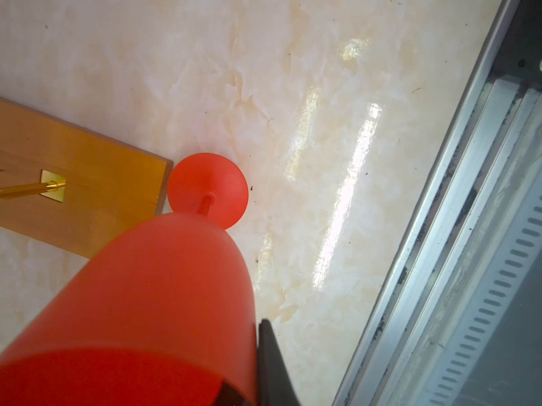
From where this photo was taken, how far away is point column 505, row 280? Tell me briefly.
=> Around 258mm.
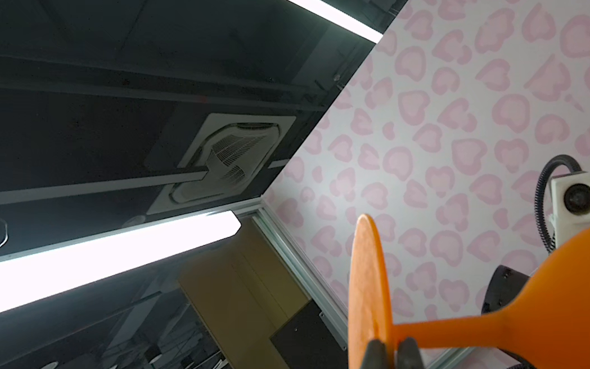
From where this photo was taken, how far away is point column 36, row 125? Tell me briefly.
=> Around 2516mm.
